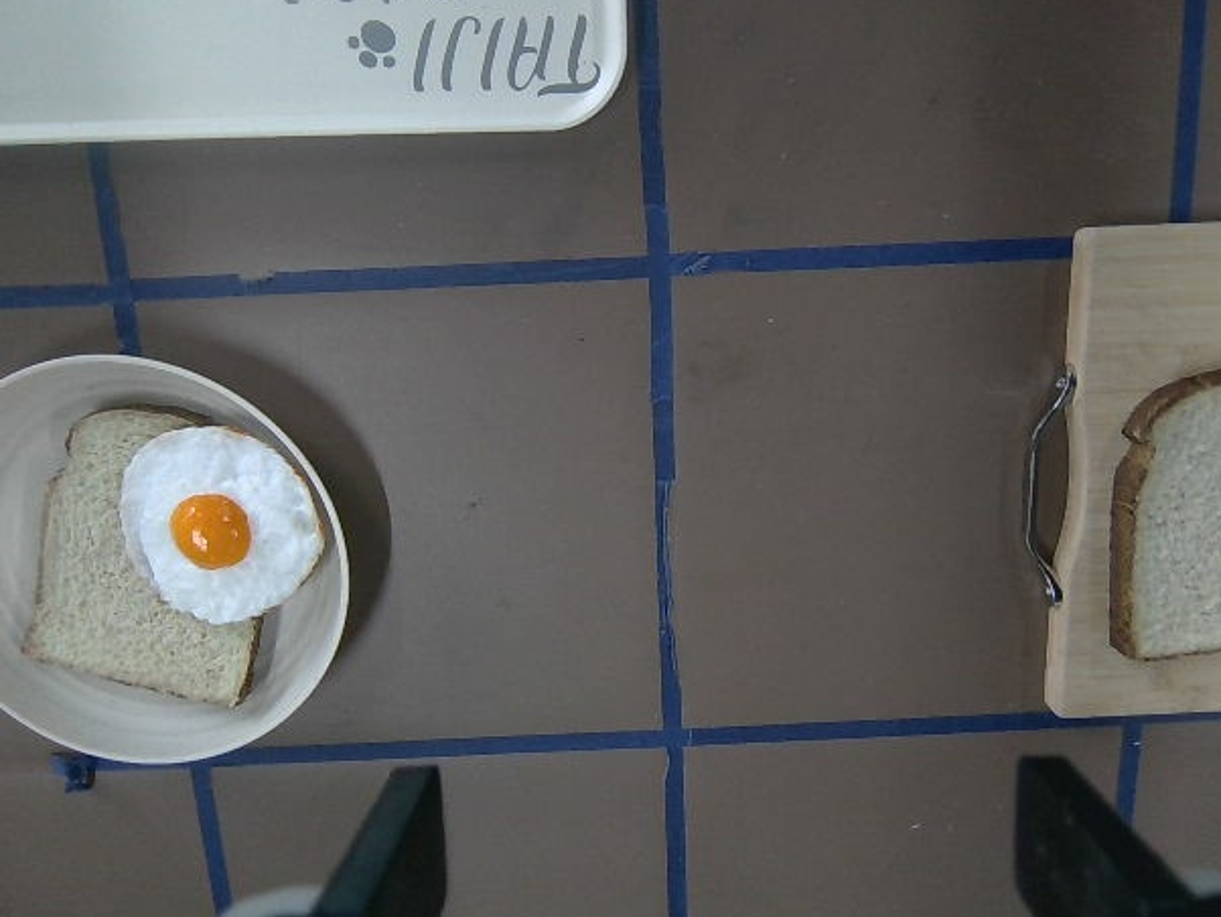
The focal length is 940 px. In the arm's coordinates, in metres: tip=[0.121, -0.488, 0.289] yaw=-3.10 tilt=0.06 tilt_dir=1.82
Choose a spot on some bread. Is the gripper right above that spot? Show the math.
Bread: at (1205, 481)
Going straight down, the gripper lands at: (671, 459)
Gap right in the picture: about 0.242 m
Gap up in the picture: about -0.013 m
Picture right, in the arm's axes = (cos(yaw), sin(yaw)) = (cos(-3.10), sin(-3.10)) = (-0.999, -0.042)
Picture up, in the arm's axes = (-sin(yaw), cos(yaw)) = (0.042, -0.999)
Move = gap right * picture right + gap up * picture up = 0.242 * (-0.999, -0.042) + (-0.013) * (0.042, -0.999) = (-0.242, 0.003) m
New position = tip + move = (0.121, -0.488) + (-0.242, 0.003) = (-0.121, -0.485) m
Length of the move = sqrt((-0.242)^2 + 0.003^2) = 0.242 m
Lined up (within 0.02 m)? 0.242 >= 0.02, so no
